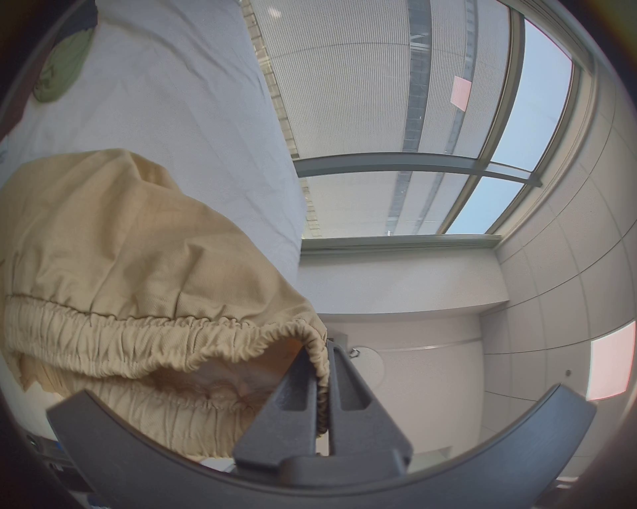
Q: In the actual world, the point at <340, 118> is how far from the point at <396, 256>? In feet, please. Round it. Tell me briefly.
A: Somewhere around 5ft.
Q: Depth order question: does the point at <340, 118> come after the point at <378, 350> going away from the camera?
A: No
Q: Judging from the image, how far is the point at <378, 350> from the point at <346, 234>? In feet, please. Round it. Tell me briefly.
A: About 5ft, straight-line.
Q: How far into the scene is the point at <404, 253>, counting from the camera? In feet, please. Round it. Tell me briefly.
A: The depth is 6ft.
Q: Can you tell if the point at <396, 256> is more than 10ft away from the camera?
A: No
